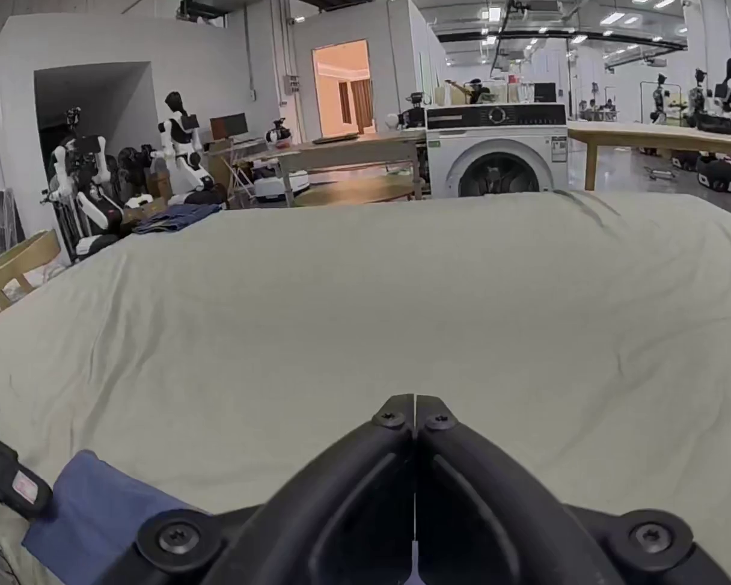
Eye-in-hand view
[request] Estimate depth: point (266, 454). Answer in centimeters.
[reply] It's roughly 28.0 cm from the lens.
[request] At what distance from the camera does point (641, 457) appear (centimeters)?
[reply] Looks like 19.1 cm.
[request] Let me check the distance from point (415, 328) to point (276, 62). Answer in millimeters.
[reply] Roughly 6458 mm.
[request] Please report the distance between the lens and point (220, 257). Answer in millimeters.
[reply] It's roughly 750 mm from the lens.
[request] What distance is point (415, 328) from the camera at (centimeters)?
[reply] Around 41.4 cm.
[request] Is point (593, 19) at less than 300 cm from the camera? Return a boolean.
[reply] False
